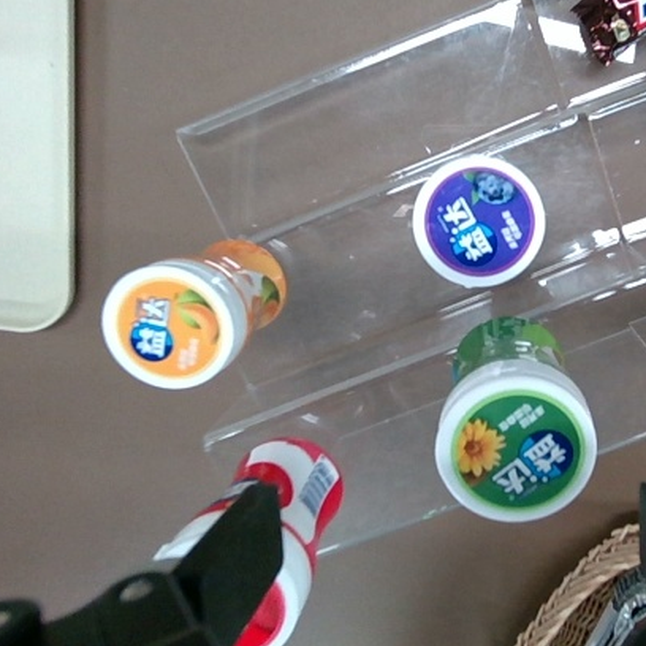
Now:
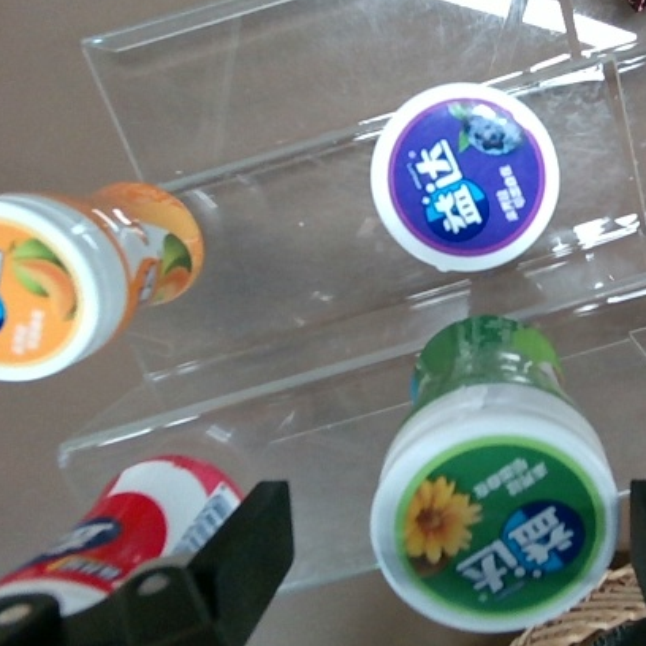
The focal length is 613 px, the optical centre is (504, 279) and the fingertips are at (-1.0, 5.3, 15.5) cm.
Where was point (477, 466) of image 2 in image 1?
[500, 411]
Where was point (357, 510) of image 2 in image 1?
[419, 471]
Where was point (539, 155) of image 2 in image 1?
[528, 201]
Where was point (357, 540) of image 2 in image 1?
[421, 493]
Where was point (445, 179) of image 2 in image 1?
[464, 224]
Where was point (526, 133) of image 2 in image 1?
[518, 187]
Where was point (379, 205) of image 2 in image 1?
[419, 245]
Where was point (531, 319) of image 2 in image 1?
[536, 317]
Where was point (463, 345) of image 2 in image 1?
[487, 338]
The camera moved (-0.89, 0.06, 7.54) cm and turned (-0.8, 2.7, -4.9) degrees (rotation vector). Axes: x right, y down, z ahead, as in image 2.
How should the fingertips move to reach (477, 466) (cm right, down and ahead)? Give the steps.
Match in image 1: (500, 411)
Lens distortion: small
With the camera's turn undone = (500, 411) rotated by (0.8, -2.7, 4.9) degrees = (460, 400)
Shift in y = 400 − 466 = -66 px
Pixels from centre = 400 − 279 = 121 px
Depth = (focal length × move down − pixels from centre × move ahead) / shift = (613 × 0.06 − 121 × 7.54) / (-66) = (36.78 − 912.34) / (-66) = -875.56 / (-66) = 13.3 cm
Right of the camera = (x − centre x) × depth / focal length = (477 − 504) × 13.3 / 613 = -0.6 cm
Down from the camera = (y − centre y) × depth / focal length = (466 − 279) × 13.3 / 613 = 4.1 cm
From the fingertips = (right, down, depth) − fingertips = (-0.6, 4.1, 13.3) − (-1.0, 5.3, 15.5) = (0.4, -1.2, -2.2) cm
Between the fingers? maybe
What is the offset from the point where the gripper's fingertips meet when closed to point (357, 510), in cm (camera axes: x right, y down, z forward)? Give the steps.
Match in image 1: (419, 471)
Lens distortion: small
With the camera's turn undone = (419, 471) rotated by (0.8, -2.7, 4.9) degrees = (374, 454)
Shift in y = 454 − 510 = -56 px
Pixels from centre = 454 − 279 = 175 px
Depth = (focal length × move down − pixels from centre × move ahead) / shift = (613 × 0.06 − 175 × 7.54) / (-56) = (36.78 − 1319.5) / (-56) = -1282.72 / (-56) = 22.9 cm
Right of the camera = (x − centre x) × depth / focal length = (357 − 504) × 22.9 / 613 = -5.5 cm
Down from the camera = (y − centre y) × depth / focal length = (510 − 279) × 22.9 / 613 = 8.6 cm
From the fingertips = (right, down, depth) − fingertips = (-5.5, 8.6, 22.9) − (-1.0, 5.3, 15.5) = (-4.5, 3.3, 7.4) cm
Between the fingers? no
